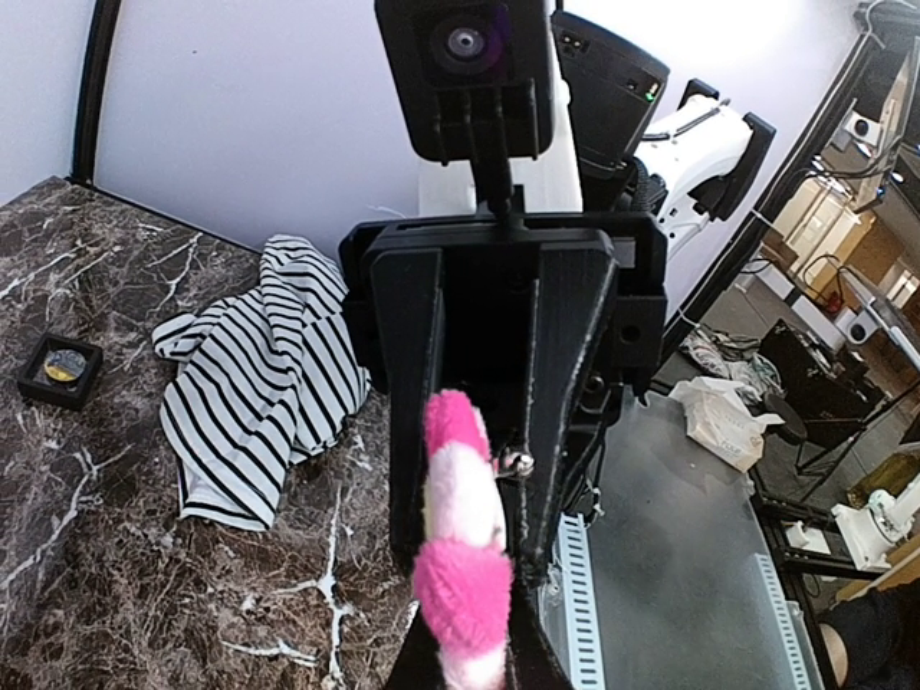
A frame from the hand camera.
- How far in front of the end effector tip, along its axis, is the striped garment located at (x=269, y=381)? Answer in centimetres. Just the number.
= 33.1
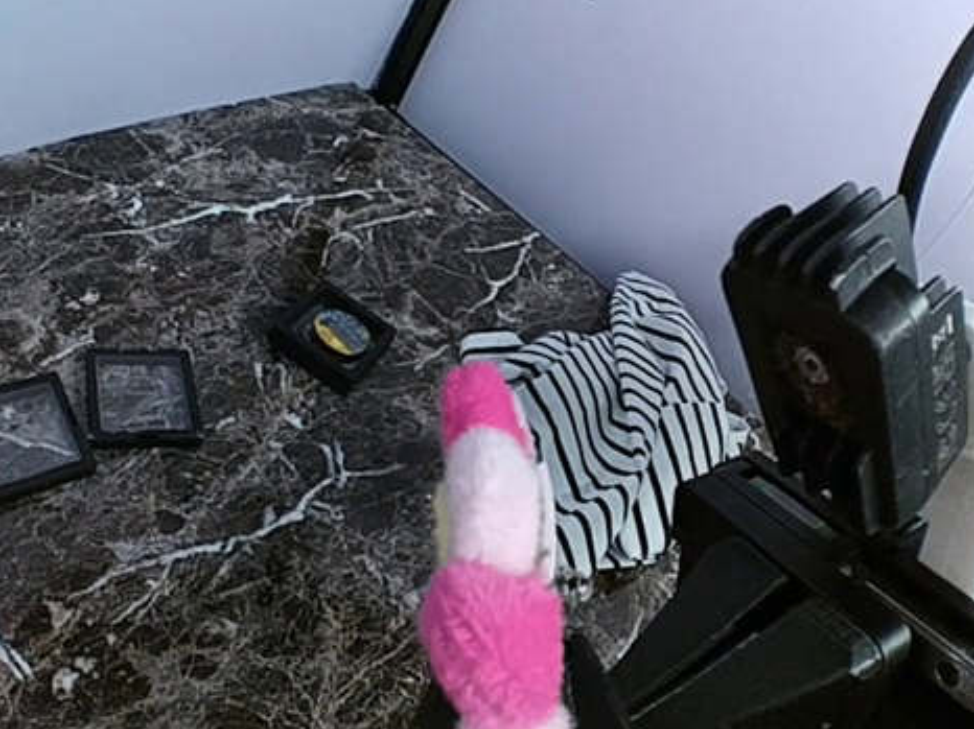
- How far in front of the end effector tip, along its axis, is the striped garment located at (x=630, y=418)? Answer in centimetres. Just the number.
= 37.2
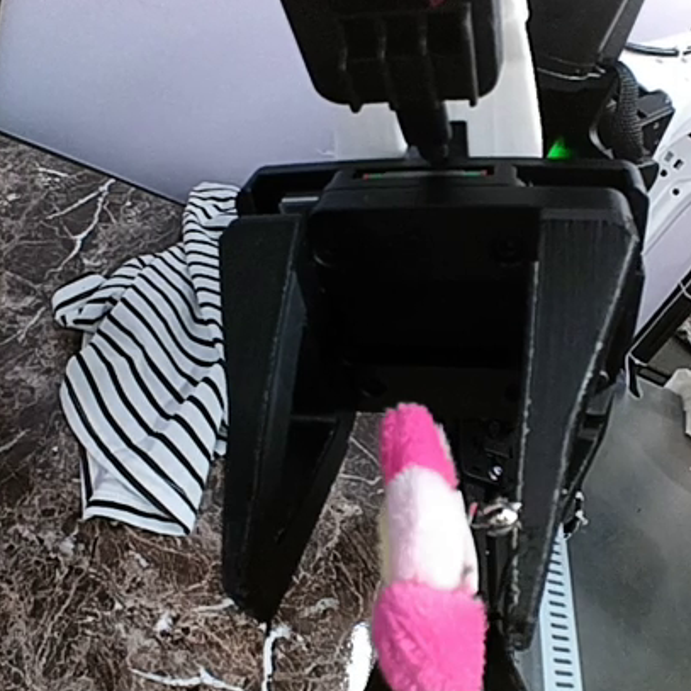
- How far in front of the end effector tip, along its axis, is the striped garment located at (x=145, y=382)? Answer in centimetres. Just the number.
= 30.2
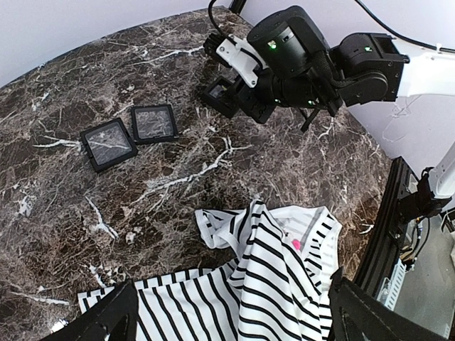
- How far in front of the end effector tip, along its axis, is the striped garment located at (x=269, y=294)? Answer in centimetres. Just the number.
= 11.4
